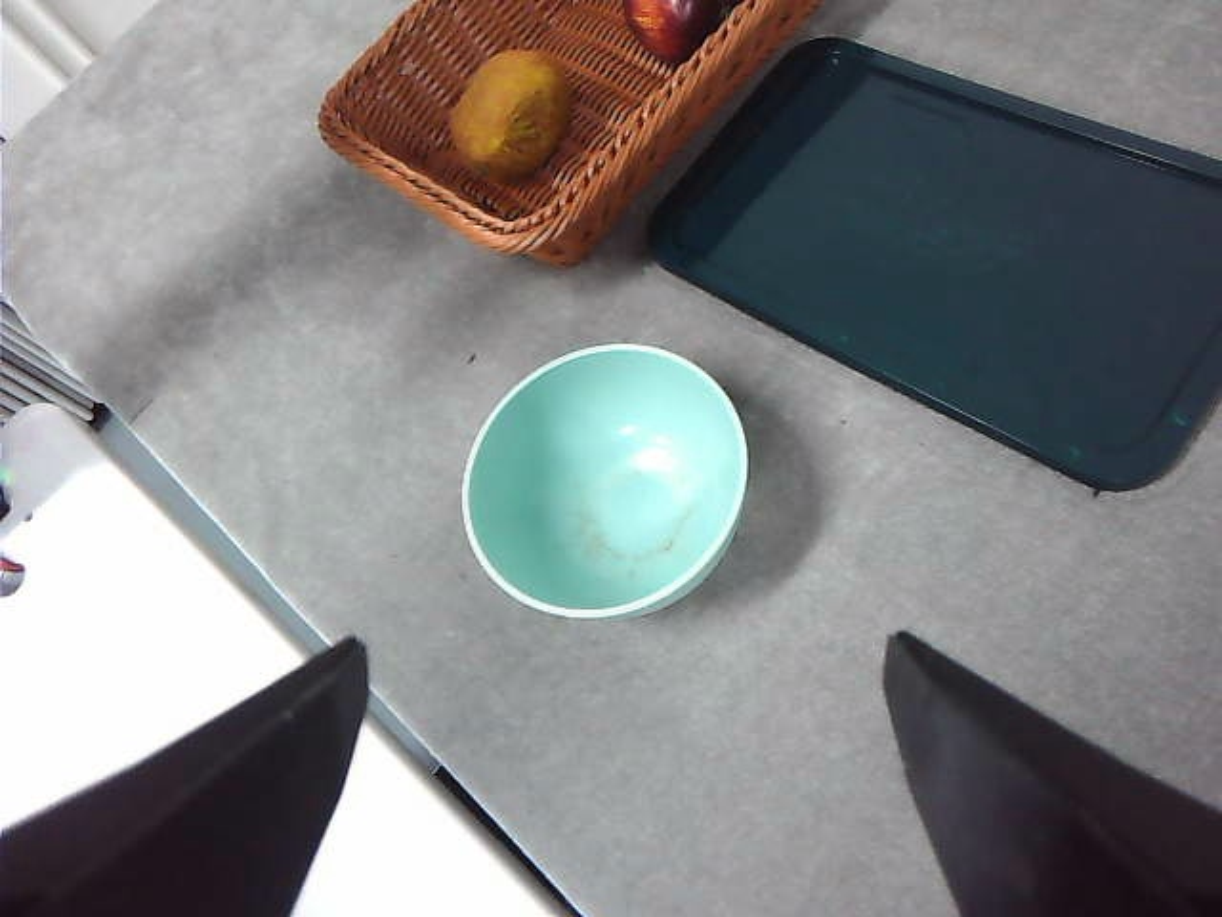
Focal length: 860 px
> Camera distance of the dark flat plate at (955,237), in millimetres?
402 millimetres.
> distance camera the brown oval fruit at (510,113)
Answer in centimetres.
44.8 centimetres.
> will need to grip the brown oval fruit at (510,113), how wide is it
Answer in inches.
2.2 inches.
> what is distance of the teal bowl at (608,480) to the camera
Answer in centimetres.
39.9 centimetres.
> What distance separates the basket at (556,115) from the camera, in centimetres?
46.0 centimetres.
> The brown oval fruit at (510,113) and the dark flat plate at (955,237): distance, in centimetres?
23.1 centimetres.
